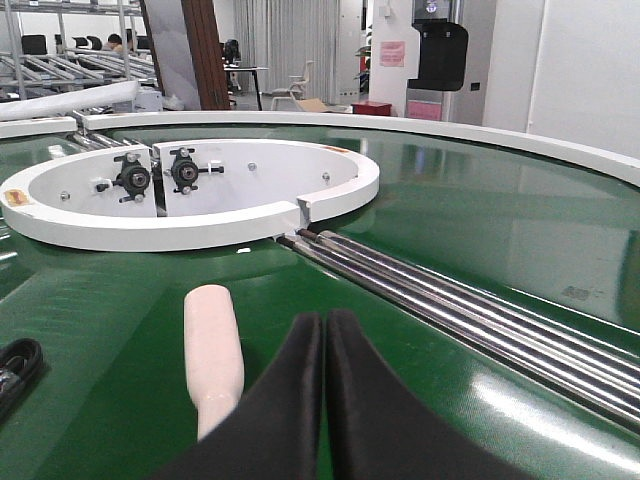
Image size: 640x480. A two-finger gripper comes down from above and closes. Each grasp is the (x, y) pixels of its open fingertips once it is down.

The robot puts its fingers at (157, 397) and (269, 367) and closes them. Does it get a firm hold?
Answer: Yes

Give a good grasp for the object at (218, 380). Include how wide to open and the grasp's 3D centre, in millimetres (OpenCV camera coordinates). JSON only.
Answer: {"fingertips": [[170, 381], [256, 368]], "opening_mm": 61, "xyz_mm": [-75, 108, 356]}

